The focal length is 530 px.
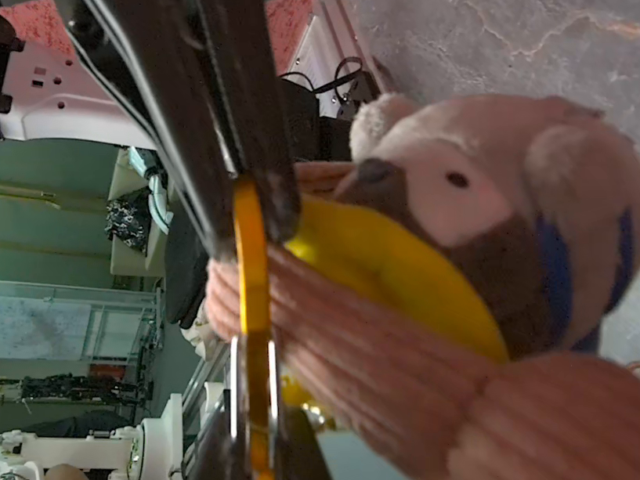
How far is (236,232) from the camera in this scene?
0.082m

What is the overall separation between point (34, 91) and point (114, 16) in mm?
348

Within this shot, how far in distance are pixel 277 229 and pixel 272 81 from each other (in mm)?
23

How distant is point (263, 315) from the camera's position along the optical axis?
0.081 metres

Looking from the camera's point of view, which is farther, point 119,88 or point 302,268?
point 119,88

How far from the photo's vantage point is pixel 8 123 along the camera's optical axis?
0.361m

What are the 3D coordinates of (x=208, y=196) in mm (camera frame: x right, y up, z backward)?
(-18, 7, -82)

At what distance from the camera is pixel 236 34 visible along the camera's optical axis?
8.2 centimetres

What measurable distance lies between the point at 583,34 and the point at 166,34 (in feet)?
1.062

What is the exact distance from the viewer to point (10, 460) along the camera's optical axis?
0.872 m

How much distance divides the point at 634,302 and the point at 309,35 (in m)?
0.553

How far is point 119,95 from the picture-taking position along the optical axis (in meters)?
0.113

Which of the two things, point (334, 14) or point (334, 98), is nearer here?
point (334, 98)

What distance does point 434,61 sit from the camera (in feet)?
1.516

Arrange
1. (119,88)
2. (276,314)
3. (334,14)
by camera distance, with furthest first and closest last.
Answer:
(334,14)
(119,88)
(276,314)

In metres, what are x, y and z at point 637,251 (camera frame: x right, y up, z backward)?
(0.064, -0.001, -0.119)

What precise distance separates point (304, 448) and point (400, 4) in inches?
19.84

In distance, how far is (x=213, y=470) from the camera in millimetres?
83

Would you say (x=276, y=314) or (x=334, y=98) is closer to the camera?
(x=276, y=314)

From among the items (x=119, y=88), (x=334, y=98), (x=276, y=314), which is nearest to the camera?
(x=276, y=314)

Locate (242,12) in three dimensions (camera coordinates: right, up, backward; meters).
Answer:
(-0.013, 0.036, -0.082)

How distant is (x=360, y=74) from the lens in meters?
0.556
